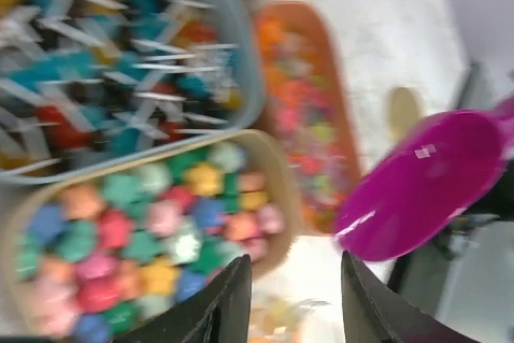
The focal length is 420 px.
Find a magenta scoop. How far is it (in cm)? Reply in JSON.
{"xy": [452, 157], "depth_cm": 25.3}
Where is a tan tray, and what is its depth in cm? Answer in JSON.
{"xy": [268, 157], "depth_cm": 31.8}
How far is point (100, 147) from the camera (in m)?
0.23
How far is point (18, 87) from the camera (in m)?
0.21
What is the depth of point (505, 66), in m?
0.78
